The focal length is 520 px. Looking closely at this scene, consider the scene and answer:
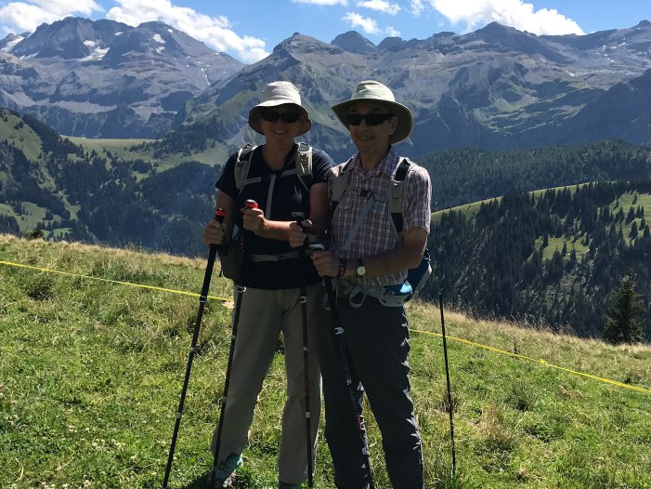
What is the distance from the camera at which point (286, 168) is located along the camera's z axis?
5583mm

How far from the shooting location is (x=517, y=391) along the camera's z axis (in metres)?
11.1

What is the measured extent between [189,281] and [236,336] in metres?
11.4

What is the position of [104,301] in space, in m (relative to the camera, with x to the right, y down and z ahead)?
(-5.02, 1.27, 12.06)

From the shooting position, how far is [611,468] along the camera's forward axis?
25.2 feet

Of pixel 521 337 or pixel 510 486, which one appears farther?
pixel 521 337

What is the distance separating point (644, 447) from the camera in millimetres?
9069

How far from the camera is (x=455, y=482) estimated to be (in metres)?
6.56

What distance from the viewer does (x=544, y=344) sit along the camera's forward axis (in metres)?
19.4

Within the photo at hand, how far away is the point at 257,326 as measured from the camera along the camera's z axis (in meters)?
5.76

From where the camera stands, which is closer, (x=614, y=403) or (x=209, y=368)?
(x=209, y=368)

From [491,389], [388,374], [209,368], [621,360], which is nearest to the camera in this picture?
[388,374]

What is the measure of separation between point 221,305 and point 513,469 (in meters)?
8.43

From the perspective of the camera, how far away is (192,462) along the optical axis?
6.78 meters

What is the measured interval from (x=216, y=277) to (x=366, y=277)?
1512 cm

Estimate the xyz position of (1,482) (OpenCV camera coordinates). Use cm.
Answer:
(-352, 256, 594)

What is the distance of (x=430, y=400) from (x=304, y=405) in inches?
192

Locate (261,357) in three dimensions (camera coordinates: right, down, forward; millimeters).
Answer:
(-710, 1241, 5901)

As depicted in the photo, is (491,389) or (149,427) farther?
(491,389)

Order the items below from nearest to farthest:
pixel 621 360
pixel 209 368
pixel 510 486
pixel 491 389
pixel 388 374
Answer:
1. pixel 388 374
2. pixel 510 486
3. pixel 209 368
4. pixel 491 389
5. pixel 621 360

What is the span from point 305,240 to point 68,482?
394 centimetres

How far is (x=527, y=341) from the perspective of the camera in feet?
63.1

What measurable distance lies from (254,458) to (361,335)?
9.51 ft
